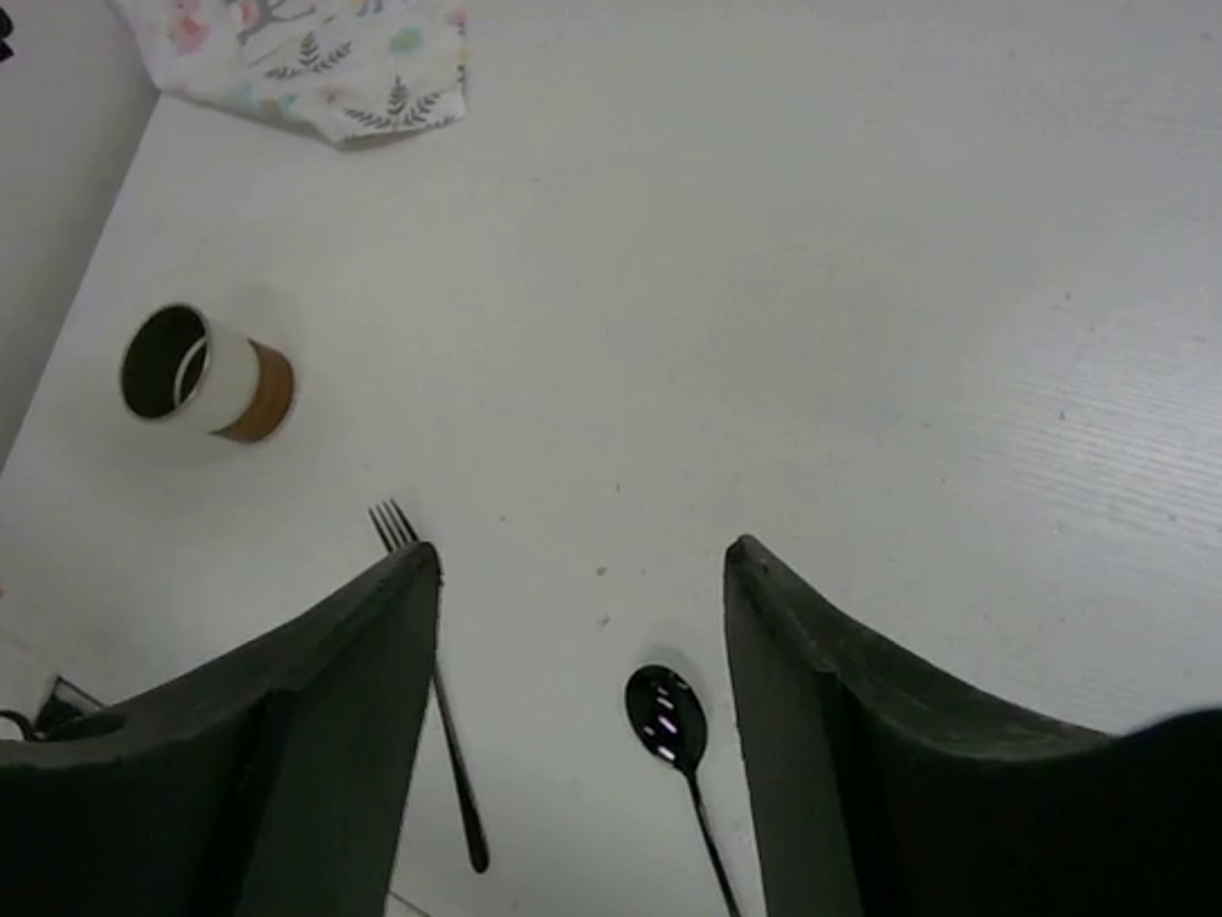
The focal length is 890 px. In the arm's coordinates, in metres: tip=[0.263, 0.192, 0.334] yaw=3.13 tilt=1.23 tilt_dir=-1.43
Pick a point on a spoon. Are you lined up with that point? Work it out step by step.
Spoon: at (668, 715)
Spot straight below the gripper: (865, 668)
Gap right in the picture: about -0.093 m
Gap up in the picture: about -0.019 m
Picture right, in the arm's axes = (cos(yaw), sin(yaw)) = (cos(3.13), sin(3.13)) = (-1.000, 0.012)
Picture up, in the arm's axes = (-sin(yaw), cos(yaw)) = (-0.012, -1.000)
Move = gap right * picture right + gap up * picture up = -0.093 * (-1.000, 0.012) + (-0.019) * (-0.012, -1.000) = (0.093, 0.018) m
New position = tip + move = (0.263, 0.192) + (0.093, 0.018) = (0.356, 0.210) m
Distance to move = sqrt(0.093^2 + 0.018^2) = 0.095 m
Lined up (within 0.02 m)? 0.095 >= 0.02, so no
